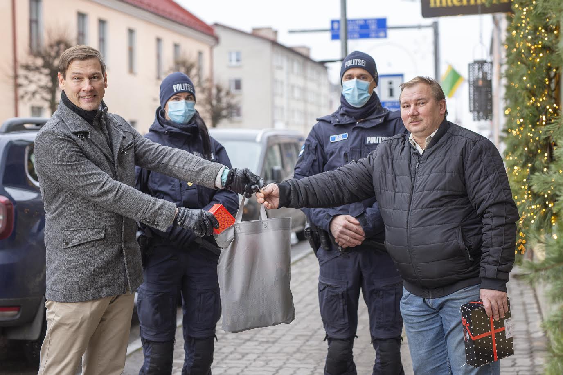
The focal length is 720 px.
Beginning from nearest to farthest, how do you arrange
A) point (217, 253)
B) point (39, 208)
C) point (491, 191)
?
1. point (491, 191)
2. point (217, 253)
3. point (39, 208)

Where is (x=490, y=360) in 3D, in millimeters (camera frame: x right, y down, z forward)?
(970, 802, 3328)

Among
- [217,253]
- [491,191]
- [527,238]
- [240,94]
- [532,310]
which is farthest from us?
[240,94]

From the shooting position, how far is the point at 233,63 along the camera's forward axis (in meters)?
66.0

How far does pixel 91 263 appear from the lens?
11.0 feet

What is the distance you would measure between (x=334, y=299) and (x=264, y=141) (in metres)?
6.39

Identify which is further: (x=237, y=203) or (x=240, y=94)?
(x=240, y=94)

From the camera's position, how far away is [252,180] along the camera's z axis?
3773 millimetres

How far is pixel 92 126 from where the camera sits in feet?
11.3

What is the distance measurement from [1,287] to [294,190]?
252 cm

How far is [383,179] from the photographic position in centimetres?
366

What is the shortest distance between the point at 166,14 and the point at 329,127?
1363 inches

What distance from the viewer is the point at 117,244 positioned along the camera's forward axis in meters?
3.47

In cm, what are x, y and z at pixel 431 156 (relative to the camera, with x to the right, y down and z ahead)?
(72, -15, 346)

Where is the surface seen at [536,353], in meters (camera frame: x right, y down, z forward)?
(2.03, 1.32, 5.70)

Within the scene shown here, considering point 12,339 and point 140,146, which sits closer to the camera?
point 140,146

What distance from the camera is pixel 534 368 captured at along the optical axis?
534cm

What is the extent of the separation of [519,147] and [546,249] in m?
3.34

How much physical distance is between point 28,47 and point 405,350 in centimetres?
2305

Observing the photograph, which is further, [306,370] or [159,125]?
[306,370]

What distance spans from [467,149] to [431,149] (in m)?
0.17

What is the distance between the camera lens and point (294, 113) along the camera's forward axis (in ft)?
244

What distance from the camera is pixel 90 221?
336 centimetres
